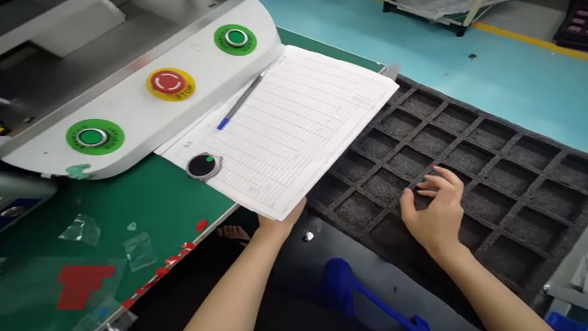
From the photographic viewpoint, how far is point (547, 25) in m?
0.98

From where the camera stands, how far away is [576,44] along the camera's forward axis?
0.94 metres

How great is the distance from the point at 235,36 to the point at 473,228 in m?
0.51

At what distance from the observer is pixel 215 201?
1.180 ft

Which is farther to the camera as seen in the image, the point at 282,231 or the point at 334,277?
the point at 334,277

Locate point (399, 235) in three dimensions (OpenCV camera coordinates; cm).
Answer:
(16.1, 13.8, 42.0)

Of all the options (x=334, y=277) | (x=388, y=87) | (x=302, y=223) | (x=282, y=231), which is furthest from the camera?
(x=302, y=223)

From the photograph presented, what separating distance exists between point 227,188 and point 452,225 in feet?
0.96

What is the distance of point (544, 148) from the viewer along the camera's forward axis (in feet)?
1.36

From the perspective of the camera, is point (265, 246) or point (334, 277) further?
point (334, 277)

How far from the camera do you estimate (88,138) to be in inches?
13.54

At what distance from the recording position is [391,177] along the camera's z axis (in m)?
0.46

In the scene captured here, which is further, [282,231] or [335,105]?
[282,231]

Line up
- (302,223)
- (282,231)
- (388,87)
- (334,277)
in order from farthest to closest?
(302,223), (334,277), (282,231), (388,87)

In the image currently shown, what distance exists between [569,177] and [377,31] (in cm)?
111.4

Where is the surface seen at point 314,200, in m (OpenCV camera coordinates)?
(0.036, 0.073, 0.457)

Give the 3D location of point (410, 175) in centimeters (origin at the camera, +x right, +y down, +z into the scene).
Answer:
(19.5, 2.0, 43.9)

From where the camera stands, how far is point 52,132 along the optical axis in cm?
34.2

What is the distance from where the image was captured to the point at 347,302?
0.69m

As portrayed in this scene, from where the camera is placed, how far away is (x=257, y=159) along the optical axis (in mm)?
367

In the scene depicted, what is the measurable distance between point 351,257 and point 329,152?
76.6 cm

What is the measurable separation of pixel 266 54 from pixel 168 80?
15.2cm

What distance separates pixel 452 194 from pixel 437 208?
0.03 meters
